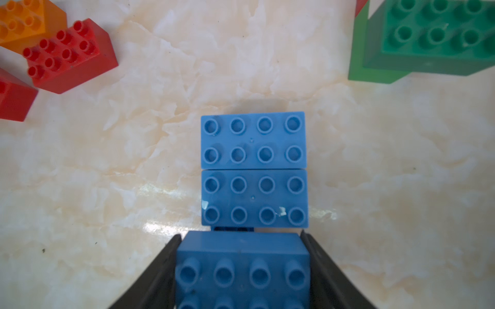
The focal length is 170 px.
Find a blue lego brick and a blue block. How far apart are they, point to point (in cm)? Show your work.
Blue lego brick: at (239, 271), depth ≈ 7.9 cm
Blue block: at (253, 197), depth ≈ 10.1 cm
Gap across the image ≈ 2.7 cm
Depth gap = 10.1 - 7.9 = 2.2 cm
Distance = sqrt(gap across the image^2 + depth gap^2) = sqrt(2.7^2 + 2.2^2) = 3.5 cm
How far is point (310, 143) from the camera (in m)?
0.139
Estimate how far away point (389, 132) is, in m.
0.134
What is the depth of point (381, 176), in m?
0.133
